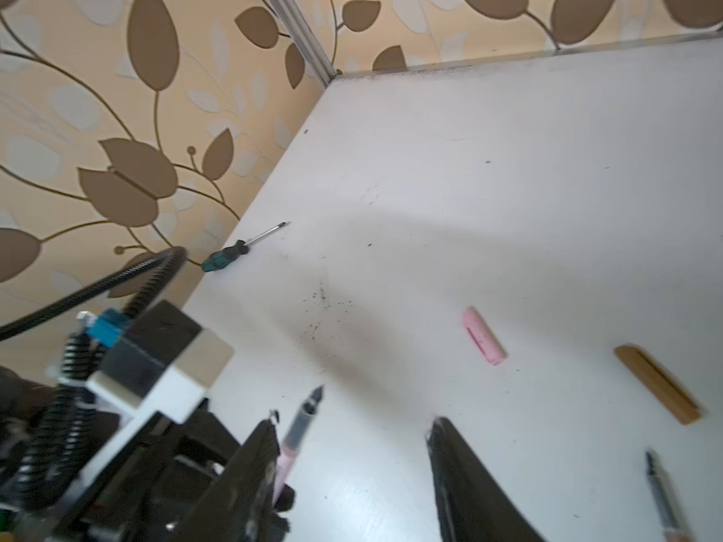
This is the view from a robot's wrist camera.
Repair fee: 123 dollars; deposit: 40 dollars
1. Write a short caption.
A gripper reaches over small items scattered on a white tabletop.
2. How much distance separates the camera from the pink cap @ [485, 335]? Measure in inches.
12 in
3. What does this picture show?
A robot gripper is over a white surface with a pink cap, a brown strip, pen-like items and a small screwdriver, beside leaf-patterned wallpaper.
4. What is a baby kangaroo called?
A joey
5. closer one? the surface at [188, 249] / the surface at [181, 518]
the surface at [181, 518]
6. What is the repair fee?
The repair fee is 123 dollars.
